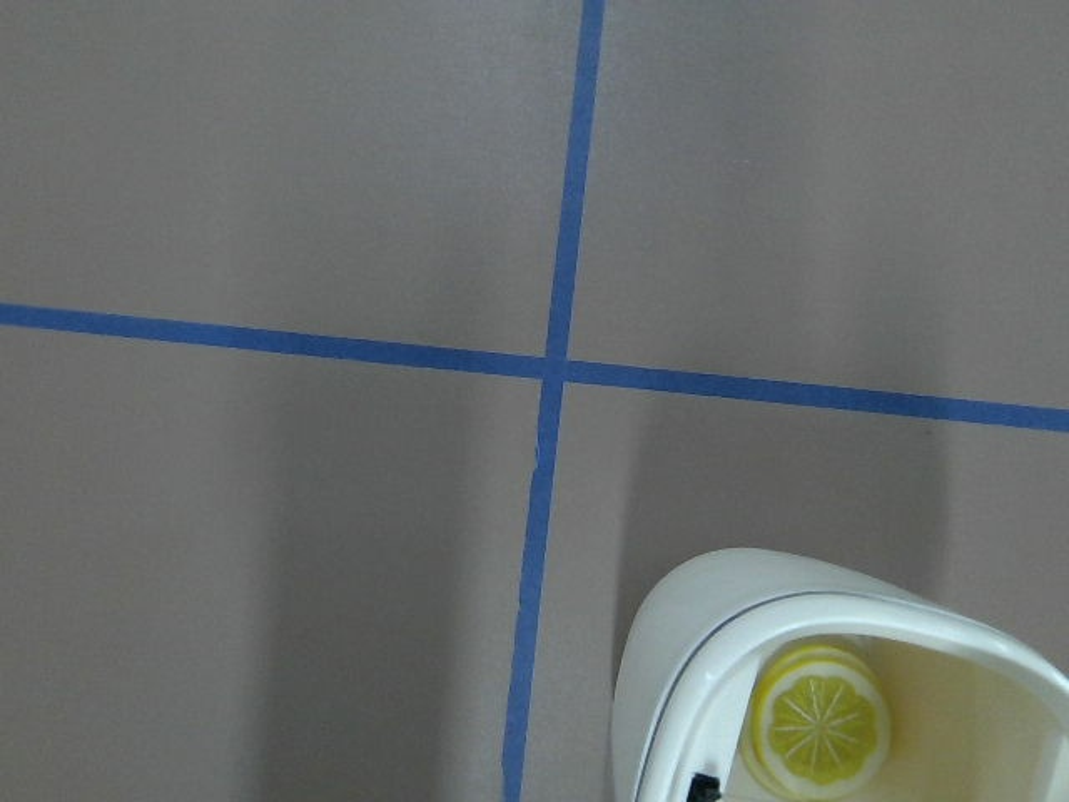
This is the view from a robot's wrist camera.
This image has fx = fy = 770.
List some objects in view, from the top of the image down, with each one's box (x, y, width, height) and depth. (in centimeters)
1. white plastic bowl: [611, 550, 458, 252], 27.7 cm
2. yellow lemon slice: [743, 645, 147, 155], 33.3 cm

